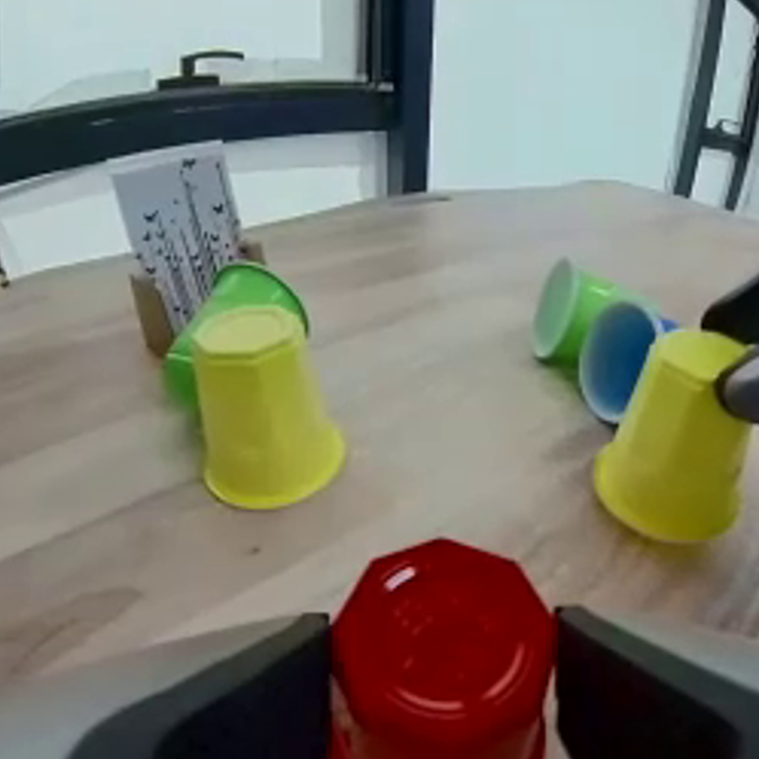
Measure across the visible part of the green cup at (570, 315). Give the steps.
Real span ≈ 6.5 cm
Edges: (546, 362), (591, 276)
Span in the image = sqrt((591 - 546)^2 + (362 - 276)^2) = 97 px
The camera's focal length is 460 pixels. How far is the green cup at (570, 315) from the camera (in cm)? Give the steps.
Depth = focal length * real span / span in the image = 460 * 6.5 / 97 = 30.8 cm
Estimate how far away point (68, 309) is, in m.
0.385
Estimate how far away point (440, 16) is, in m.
0.909
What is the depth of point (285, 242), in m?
0.539
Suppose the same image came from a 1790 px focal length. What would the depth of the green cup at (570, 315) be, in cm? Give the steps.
Depth = focal length * real span / span in the image = 1790 * 6.5 / 97 = 119.9 cm
